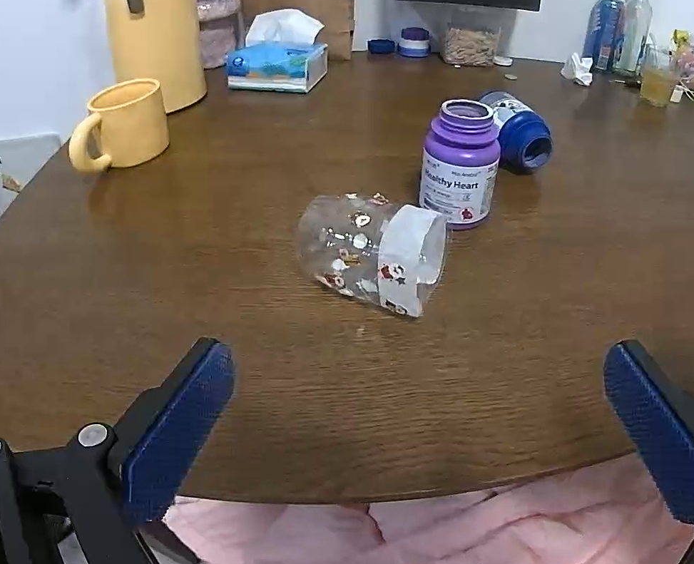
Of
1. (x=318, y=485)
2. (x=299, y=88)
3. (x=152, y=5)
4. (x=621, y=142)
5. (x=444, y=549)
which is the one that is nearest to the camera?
(x=318, y=485)

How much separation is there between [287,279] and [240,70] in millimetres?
410

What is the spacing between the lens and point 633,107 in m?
0.591

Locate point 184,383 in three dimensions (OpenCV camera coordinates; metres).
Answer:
(-0.037, 0.024, 0.093)

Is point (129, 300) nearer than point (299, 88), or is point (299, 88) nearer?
point (129, 300)

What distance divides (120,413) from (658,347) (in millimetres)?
363

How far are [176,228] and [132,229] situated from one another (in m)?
0.047

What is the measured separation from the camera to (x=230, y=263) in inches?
13.34

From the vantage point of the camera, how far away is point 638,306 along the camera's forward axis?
0.287 m

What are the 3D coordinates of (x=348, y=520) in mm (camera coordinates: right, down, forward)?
(-5, 176, 291)

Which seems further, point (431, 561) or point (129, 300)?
point (129, 300)

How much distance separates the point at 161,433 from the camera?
8.0 cm

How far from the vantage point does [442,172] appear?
1.074ft

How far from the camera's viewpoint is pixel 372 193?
1.322 ft

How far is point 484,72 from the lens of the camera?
26.56 inches

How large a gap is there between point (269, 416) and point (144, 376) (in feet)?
0.295

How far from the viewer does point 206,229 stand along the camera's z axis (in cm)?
37.1

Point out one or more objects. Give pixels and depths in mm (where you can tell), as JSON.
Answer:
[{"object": "brown table", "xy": [491, 353], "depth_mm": 272}, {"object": "purple bottle", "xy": [460, 165], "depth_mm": 317}, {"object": "blue bottle", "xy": [514, 130], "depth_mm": 395}, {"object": "yellow mug", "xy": [123, 125], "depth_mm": 418}, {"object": "clear glass cup", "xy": [371, 252]}]
